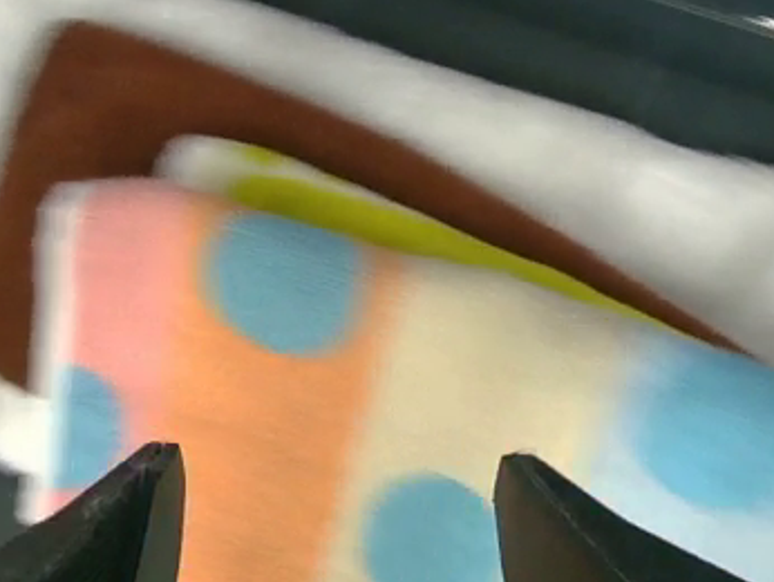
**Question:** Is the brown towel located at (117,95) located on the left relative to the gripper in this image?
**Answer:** yes

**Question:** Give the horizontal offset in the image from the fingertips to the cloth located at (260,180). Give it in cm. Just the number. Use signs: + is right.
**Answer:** -2.4

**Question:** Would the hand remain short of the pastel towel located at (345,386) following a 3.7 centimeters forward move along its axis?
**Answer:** yes

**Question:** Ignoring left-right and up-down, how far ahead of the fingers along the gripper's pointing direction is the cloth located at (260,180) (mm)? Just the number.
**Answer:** 118

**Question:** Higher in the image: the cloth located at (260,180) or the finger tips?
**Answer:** the cloth located at (260,180)

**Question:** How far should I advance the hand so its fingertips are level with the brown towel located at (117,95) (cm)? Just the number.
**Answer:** 15.5

